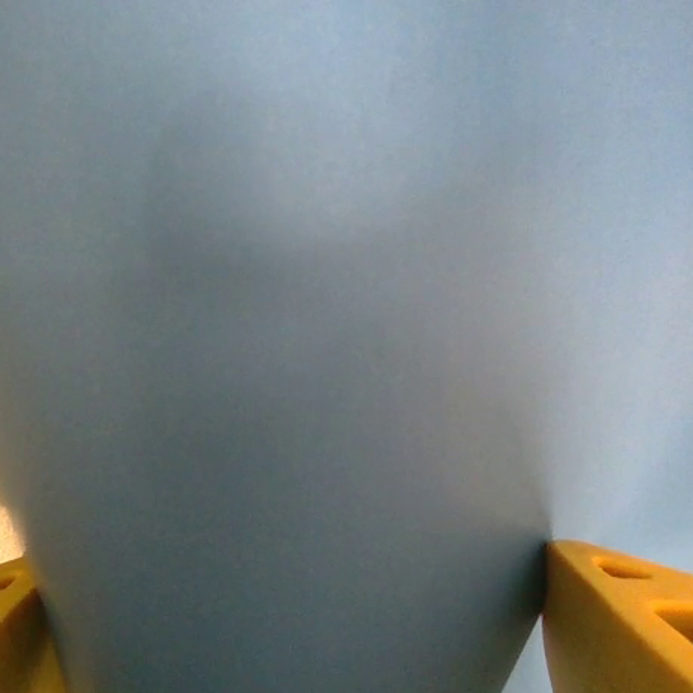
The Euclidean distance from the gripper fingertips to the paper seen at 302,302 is 0.051 metres.
